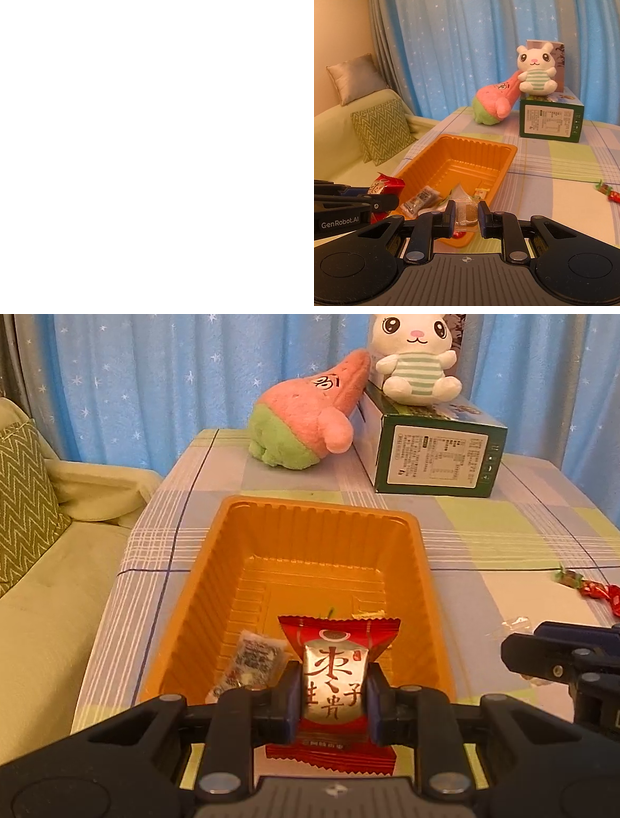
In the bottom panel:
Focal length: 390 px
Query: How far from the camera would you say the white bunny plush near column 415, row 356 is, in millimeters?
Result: Around 502 mm.
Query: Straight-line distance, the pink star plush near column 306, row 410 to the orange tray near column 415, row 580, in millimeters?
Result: Around 346 mm.
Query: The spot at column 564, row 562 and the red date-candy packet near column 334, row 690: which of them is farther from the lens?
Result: The spot at column 564, row 562.
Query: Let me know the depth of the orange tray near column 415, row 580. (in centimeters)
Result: Around 36.4 cm.
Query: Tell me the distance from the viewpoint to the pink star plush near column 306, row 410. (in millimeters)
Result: Around 575 mm.
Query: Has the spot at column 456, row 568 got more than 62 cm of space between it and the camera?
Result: No.
